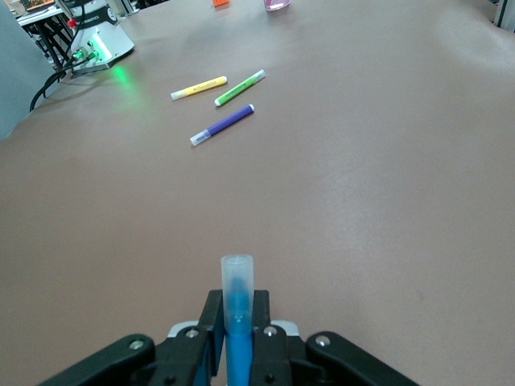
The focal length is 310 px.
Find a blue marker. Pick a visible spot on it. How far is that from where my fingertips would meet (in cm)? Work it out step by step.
Where the fingertips would meet: at (238, 307), depth ≈ 16.4 cm
Blue marker: at (247, 110), depth ≈ 57.4 cm
Ahead = object depth - fingertip depth = 57.4 - 16.4 = 41.0 cm
Right of the fingertips ≈ -1.1 cm
Down from the fingertips ≈ -21.4 cm
Straight-line distance = √(ahead² + right² + down²) = √(41.0² + (-1.1)² + (-21.4)²) = 46.3 cm
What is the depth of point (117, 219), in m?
0.47
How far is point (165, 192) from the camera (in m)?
0.49
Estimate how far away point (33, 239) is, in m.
0.50
